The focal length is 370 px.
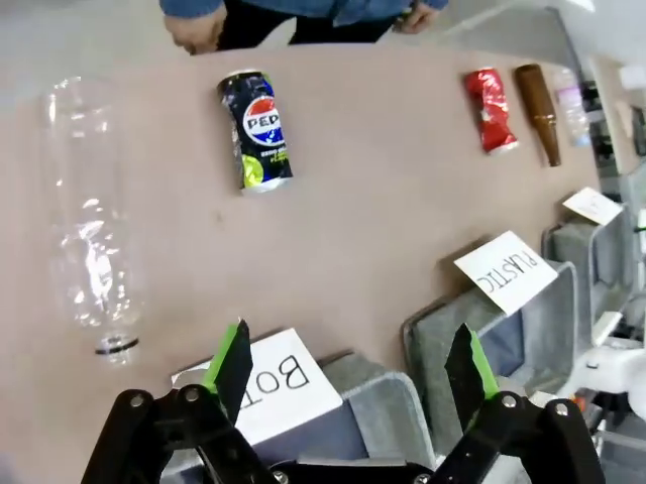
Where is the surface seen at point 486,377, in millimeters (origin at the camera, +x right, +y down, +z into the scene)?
(52, 42, 104)

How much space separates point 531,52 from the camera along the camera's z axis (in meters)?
2.050

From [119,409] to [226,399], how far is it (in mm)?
36

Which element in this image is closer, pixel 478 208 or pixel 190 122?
pixel 190 122

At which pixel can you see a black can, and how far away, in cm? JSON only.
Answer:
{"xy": [254, 128], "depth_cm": 31.1}

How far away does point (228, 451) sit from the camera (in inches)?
3.10

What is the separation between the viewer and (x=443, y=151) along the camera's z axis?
0.470 metres

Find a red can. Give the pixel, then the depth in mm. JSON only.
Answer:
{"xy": [490, 110], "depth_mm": 471}

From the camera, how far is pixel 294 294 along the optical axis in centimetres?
37.7

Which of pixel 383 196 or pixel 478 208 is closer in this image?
pixel 383 196

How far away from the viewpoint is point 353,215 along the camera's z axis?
1.336 ft

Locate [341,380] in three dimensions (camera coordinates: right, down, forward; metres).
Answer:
(0.018, 0.127, 0.333)

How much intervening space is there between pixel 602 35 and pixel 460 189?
355.2 centimetres

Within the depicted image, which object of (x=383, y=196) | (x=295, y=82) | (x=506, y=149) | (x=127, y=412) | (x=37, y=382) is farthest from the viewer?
(x=506, y=149)

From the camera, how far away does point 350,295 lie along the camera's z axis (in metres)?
0.406

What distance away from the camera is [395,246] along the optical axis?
43.2cm

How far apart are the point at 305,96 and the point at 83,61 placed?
983mm

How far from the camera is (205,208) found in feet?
1.106

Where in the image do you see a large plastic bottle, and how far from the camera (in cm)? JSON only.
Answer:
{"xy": [87, 202], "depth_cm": 28.7}

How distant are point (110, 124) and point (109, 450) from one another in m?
0.316
